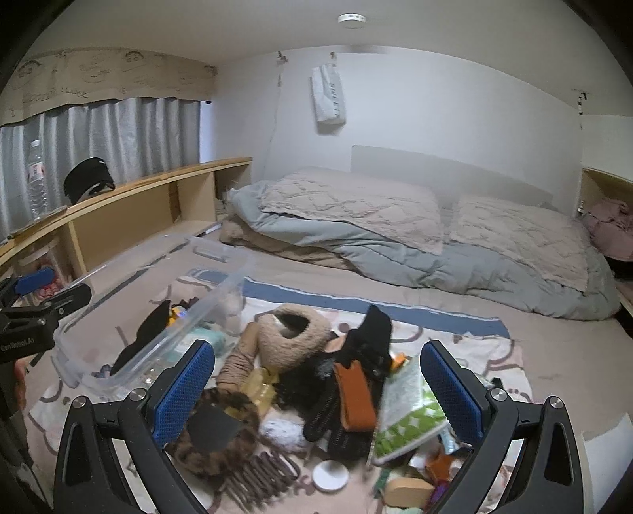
**Question:** Can you tell how far the point at (368, 173) is from the camera?
**Answer:** 112.1 centimetres

**Question:** I want to know how far the point at (147, 220) is from the point at (311, 479).
**Answer:** 116.3 centimetres

**Question:** ok so the point at (311, 479) and the point at (147, 220), which one is further away from the camera in this shot
**Answer:** the point at (147, 220)

**Question:** which one is more distant the point at (287, 112) or the point at (362, 298)
**Answer:** the point at (287, 112)

**Question:** How far would I have to move to get from the point at (452, 281) to the point at (287, 112) in a straight line?
**Answer:** 110.8 centimetres

**Question:** What's the camera's distance to the point at (323, 388)?
**Answer:** 33.7 centimetres

**Question:** Measure the point at (323, 388) to the point at (362, 298), straight line.
**Answer:** 37.5 centimetres

**Question:** what is distance of the point at (452, 281) to the camera
**Answer:** 70.8 centimetres

